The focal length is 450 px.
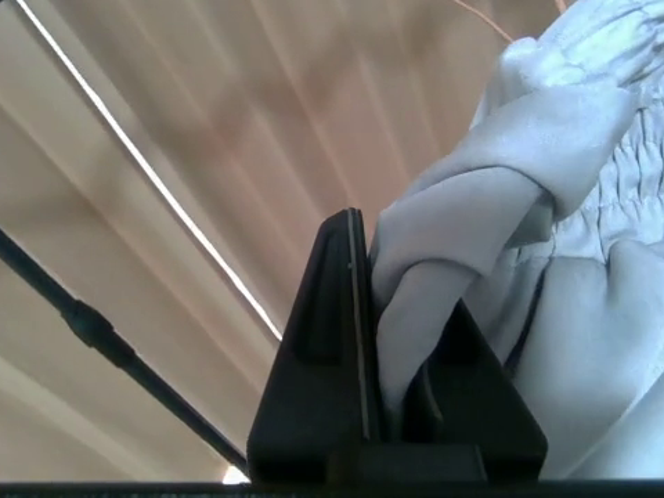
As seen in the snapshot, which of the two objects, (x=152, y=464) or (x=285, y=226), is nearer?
(x=285, y=226)

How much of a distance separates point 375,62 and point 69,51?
0.432 metres

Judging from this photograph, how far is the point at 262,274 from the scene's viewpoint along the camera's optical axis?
2.771 feet

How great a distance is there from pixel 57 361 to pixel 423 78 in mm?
819

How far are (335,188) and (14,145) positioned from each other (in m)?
0.485

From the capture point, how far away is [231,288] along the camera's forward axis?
83.0 cm

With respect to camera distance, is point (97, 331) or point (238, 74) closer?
point (97, 331)

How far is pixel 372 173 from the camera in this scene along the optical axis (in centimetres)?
81.6

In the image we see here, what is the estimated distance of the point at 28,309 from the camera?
74.0 cm

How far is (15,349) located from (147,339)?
0.210 meters

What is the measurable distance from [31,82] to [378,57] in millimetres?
489

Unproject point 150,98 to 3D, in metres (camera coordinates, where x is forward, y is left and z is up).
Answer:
(0.642, 0.259, 0.214)

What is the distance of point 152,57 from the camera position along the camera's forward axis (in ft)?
2.026

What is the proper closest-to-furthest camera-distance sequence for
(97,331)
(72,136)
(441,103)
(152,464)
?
(97,331) < (72,136) < (441,103) < (152,464)

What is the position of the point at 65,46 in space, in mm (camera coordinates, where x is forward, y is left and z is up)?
(573, 339, 259)

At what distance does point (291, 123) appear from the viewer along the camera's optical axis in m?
0.721

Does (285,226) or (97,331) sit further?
(285,226)

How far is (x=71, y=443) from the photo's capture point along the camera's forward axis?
0.923 meters

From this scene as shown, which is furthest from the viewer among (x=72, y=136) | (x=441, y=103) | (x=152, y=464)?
(x=152, y=464)

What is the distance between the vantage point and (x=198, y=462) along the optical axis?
1097 millimetres

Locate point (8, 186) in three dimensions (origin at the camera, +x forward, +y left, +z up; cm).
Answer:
(65.8, 47.2, 9.2)

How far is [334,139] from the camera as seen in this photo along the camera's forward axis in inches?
29.86

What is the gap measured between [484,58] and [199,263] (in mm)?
608
